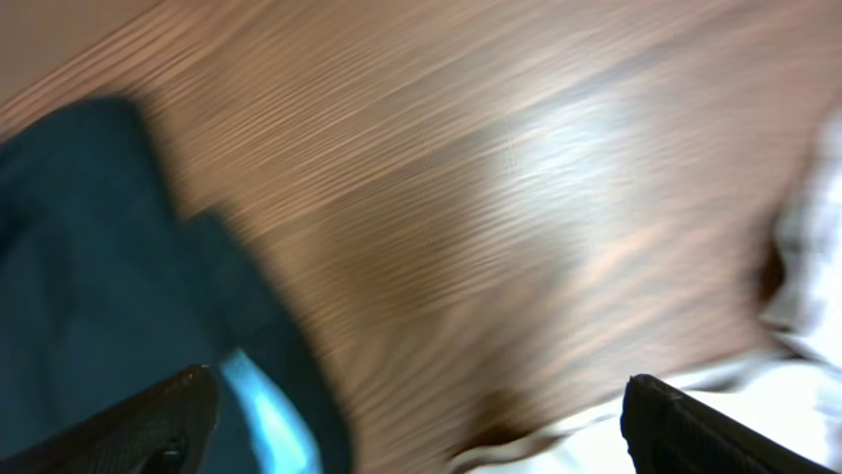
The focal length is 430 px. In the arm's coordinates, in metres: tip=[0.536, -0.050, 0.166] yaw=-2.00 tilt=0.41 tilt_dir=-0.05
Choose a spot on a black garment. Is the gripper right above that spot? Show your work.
Black garment: pixel (136, 294)
Where the gripper would land: (464, 273)
Offset right in the image ≈ -0.219 m
Offset up in the image ≈ -0.021 m
Image right, in the arm's axes = (cos(yaw), sin(yaw)) = (cos(-2.00), sin(-2.00)) = (-0.416, -0.909)
Image up, in the arm's axes = (-sin(yaw), cos(yaw)) = (0.909, -0.416)
Move = offset right * image right + offset up * image up = -0.219 * (-0.416, -0.909) + (-0.021) * (0.909, -0.416) = (0.072, 0.208) m
Goal = tip + move = (0.536, -0.050) + (0.072, 0.208) = (0.608, 0.158) m
Distance to move = sqrt(0.072^2 + 0.208^2) = 0.220 m
Lined up (within 0.02 m)? 0.220 >= 0.02, so no
